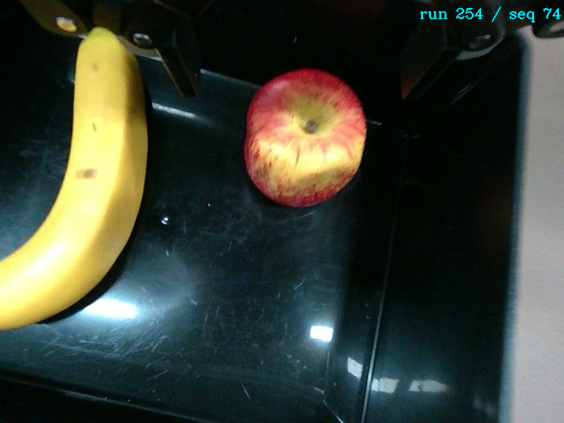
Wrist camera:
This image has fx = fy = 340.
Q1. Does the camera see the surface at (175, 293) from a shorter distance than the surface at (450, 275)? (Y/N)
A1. N

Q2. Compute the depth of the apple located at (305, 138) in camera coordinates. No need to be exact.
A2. About 7 in.

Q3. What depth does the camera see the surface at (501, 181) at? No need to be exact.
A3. Close to 6 in.

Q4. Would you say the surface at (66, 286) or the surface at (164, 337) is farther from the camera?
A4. The farther one is the surface at (164, 337).

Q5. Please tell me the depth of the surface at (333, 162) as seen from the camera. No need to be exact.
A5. That's 7 in.

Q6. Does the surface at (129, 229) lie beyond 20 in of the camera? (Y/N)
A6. N

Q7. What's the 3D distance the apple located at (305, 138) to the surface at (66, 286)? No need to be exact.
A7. Around 6 in, point to point.

